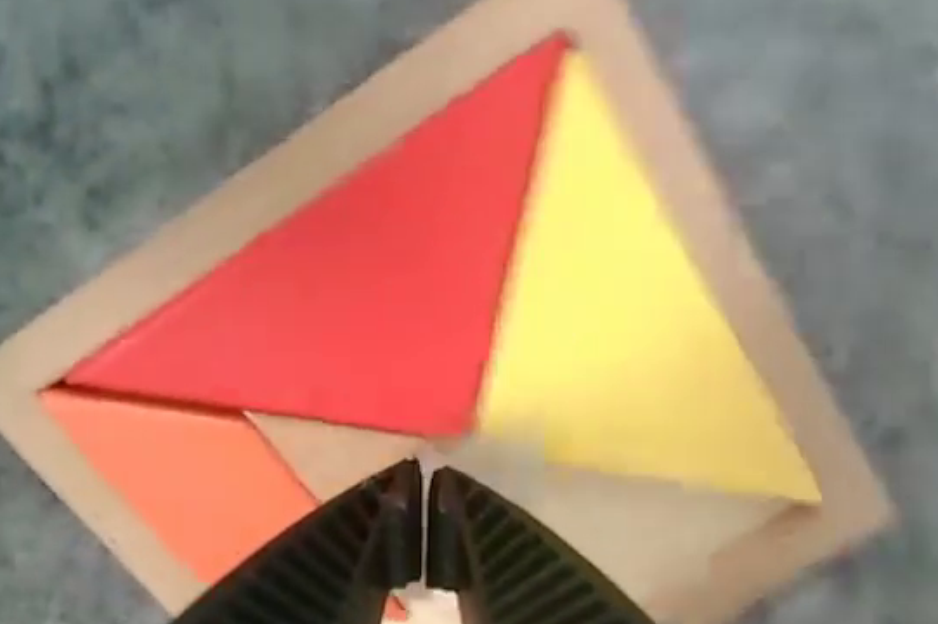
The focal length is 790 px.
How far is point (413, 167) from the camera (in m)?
0.124
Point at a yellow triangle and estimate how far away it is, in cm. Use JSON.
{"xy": [621, 370], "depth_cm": 13.5}
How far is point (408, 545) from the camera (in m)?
0.112
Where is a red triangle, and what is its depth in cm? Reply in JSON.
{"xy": [351, 316], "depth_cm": 12.9}
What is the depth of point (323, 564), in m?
0.100
